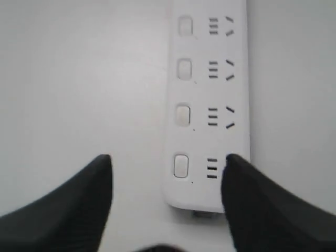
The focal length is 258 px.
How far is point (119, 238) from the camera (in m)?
0.237
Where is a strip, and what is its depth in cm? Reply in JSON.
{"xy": [210, 105], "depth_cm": 23.4}
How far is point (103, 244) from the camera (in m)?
0.238
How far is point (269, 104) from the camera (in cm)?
25.4
